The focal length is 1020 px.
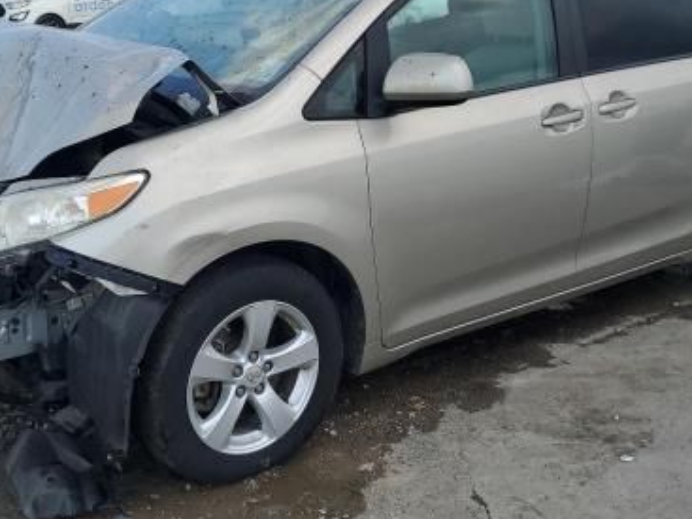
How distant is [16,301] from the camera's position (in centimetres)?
309

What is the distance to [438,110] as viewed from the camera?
3626mm

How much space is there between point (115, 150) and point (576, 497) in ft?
6.06

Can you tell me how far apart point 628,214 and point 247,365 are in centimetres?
197

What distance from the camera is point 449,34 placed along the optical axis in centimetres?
374

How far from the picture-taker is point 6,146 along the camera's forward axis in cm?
327

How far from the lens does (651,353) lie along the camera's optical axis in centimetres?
450

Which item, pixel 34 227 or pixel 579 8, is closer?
pixel 34 227

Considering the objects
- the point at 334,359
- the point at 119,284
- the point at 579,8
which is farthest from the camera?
the point at 579,8

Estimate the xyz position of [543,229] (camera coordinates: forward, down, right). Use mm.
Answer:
(4026, -121, 784)

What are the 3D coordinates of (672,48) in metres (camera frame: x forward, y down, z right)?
(4.53, -0.95, 1.47)

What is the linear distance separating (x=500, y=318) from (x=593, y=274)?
0.55 m

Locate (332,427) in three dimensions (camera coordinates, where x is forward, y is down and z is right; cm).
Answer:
(379, 61, -5)

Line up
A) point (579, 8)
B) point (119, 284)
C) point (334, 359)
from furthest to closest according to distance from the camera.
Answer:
point (579, 8) > point (334, 359) > point (119, 284)

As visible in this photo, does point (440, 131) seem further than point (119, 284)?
Yes

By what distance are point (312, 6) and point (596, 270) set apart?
1.70 meters

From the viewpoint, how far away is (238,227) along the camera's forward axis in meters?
3.09

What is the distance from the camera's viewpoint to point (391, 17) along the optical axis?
353cm

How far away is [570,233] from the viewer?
163 inches

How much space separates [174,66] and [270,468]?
136 centimetres

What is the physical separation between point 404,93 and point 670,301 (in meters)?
2.43

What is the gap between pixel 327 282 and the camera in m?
3.51
